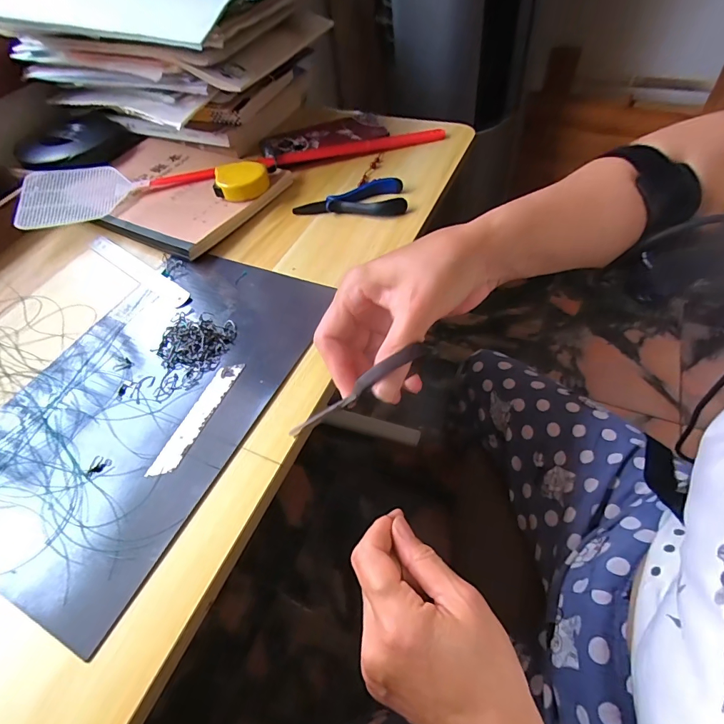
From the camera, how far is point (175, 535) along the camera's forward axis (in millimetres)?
251

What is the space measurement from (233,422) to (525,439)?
1.412ft

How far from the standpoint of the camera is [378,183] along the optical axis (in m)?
0.46

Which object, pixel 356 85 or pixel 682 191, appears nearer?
pixel 682 191

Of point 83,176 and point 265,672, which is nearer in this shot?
point 83,176

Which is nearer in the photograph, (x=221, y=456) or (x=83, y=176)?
(x=221, y=456)

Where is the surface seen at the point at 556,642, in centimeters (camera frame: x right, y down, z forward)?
(18.7, 27.0, 39.1)

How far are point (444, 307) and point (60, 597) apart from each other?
28.4 cm

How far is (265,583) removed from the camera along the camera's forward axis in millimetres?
958

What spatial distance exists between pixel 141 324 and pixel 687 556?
0.44 m

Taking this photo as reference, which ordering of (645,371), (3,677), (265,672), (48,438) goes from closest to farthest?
(3,677), (48,438), (265,672), (645,371)

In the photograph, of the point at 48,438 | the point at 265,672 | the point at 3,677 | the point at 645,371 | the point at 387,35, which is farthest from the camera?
the point at 645,371

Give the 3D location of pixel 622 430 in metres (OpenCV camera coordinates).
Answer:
(0.344, 0.091, 0.537)

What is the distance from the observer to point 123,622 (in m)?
0.23

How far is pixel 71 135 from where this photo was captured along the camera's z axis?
1.778 ft

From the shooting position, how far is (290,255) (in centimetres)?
41.1

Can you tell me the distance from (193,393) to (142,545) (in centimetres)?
11.3

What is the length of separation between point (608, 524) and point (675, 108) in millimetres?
1338

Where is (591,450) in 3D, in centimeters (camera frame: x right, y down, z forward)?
(29.6, 11.4, 52.4)

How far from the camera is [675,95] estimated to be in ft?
3.79

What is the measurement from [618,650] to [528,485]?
22.6 centimetres

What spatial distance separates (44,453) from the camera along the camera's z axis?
11.69 inches

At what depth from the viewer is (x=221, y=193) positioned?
0.46 m
